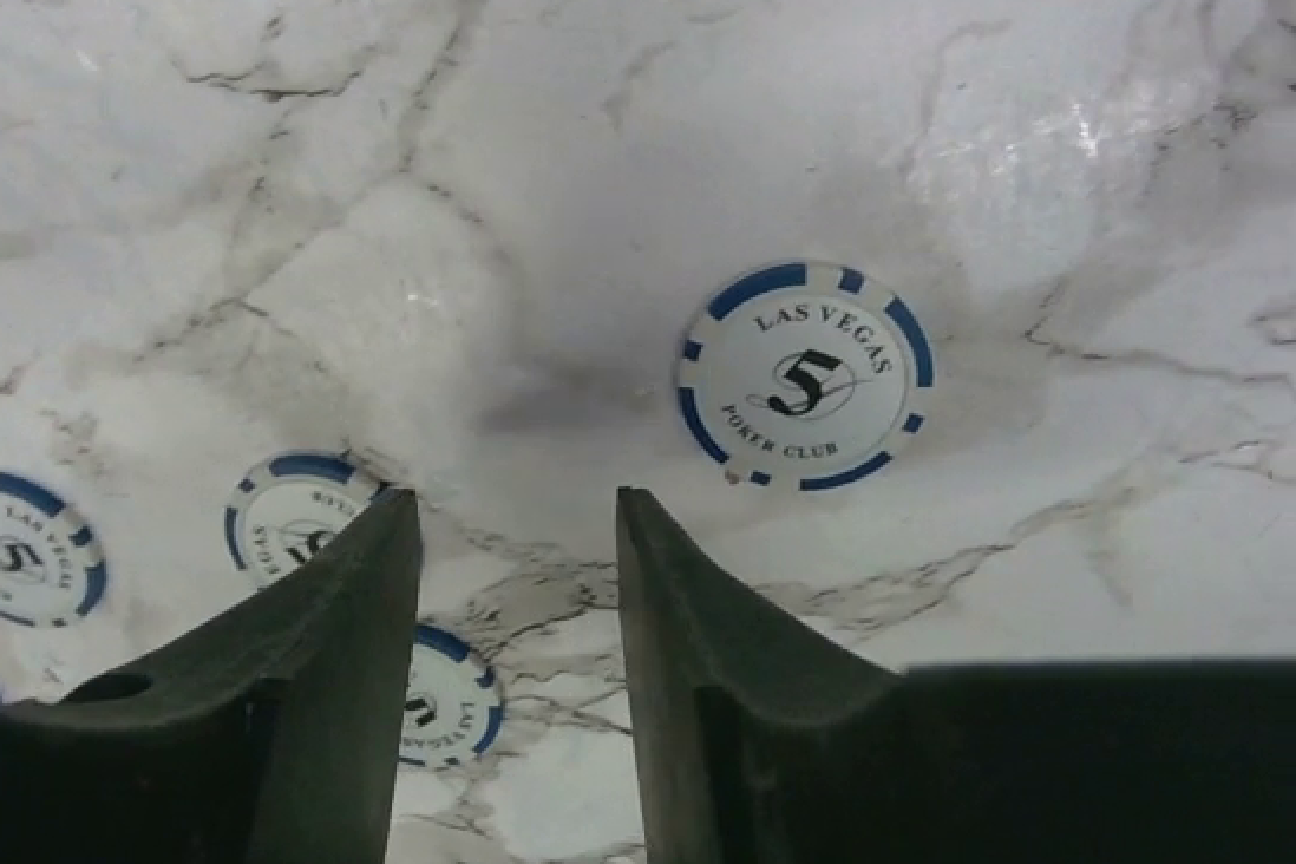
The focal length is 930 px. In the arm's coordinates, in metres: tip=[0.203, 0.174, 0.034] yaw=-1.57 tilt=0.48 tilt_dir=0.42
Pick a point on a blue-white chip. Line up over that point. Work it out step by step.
Blue-white chip: pixel (803, 371)
Going straight down, the gripper lands at: (546, 451)
Error right in the image ≈ 0.043 m
Error up in the image ≈ 0.018 m
Image right, in the arm's axes = (cos(yaw), sin(yaw)) = (cos(-1.57), sin(-1.57)) = (0.001, -1.000)
Image up, in the arm's axes = (-sin(yaw), cos(yaw)) = (1.000, 0.001)
Move = error right × image right + error up × image up = 0.043 × (0.001, -1.000) + 0.018 × (1.000, 0.001) = (0.018, -0.043) m
Goal = tip + move = (0.203, 0.174) + (0.018, -0.043) = (0.221, 0.131) m
Length of the move = √(0.018² + (-0.043)²) = 0.047 m
Already lined up (within 0.02 m)? 0.047 ≥ 0.02, so no
